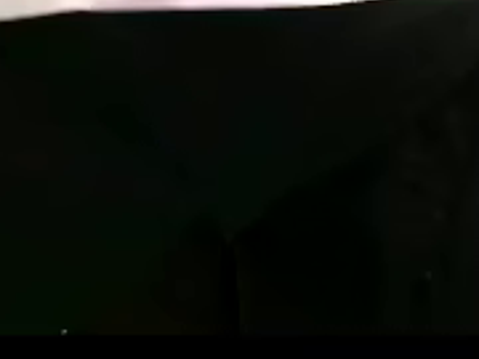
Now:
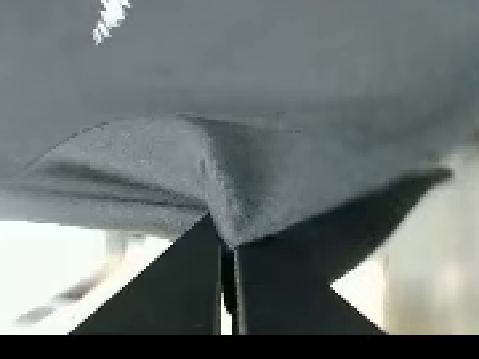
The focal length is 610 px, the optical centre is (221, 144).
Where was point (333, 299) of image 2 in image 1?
on the gripper
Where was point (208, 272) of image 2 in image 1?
on the gripper
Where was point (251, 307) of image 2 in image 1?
on the gripper
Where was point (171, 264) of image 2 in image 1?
on the gripper
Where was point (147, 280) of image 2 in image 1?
on the gripper
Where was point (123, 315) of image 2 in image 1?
on the gripper
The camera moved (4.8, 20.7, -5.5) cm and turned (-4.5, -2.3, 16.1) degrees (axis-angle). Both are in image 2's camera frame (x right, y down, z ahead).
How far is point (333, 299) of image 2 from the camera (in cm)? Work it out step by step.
Same point in image 1: it moves with the camera, so can't triangulate
Estimated depth ~ 11.3 cm
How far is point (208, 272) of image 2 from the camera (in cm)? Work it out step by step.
Same point in image 1: it moves with the camera, so can't triangulate
Estimated depth ~ 12.4 cm
